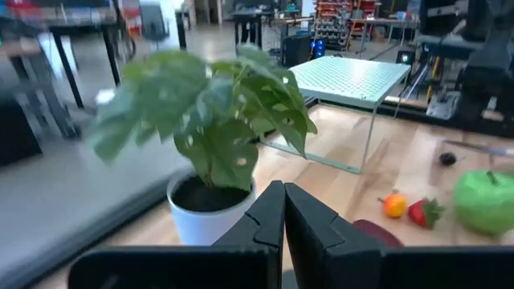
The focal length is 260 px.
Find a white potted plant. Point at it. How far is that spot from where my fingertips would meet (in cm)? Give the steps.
Where the fingertips would meet: pixel (283, 192), depth ~ 11.0 cm
White potted plant: pixel (210, 104), depth ~ 18.8 cm
Forward = object depth - fingertip depth = 18.8 - 11.0 = 7.8 cm
Right of the fingertips ~ -4.6 cm
Down from the fingertips ~ -5.0 cm
Distance = sqrt(forward**2 + right**2 + down**2) = sqrt(7.8**2 + (-4.6)**2 + (-5.0)**2) = 10.3 cm
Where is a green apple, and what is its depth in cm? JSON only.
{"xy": [484, 188], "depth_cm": 32.0}
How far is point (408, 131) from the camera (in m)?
0.455
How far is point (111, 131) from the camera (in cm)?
20.0
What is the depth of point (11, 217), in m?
1.538
